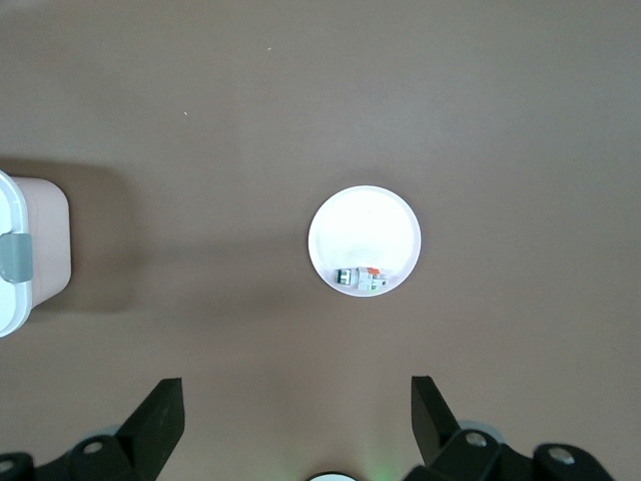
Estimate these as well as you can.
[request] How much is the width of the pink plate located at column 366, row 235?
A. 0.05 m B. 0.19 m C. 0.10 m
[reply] B
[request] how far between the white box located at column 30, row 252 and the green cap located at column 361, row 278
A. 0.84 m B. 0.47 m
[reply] B
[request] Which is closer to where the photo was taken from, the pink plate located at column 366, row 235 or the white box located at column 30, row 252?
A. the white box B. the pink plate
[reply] A
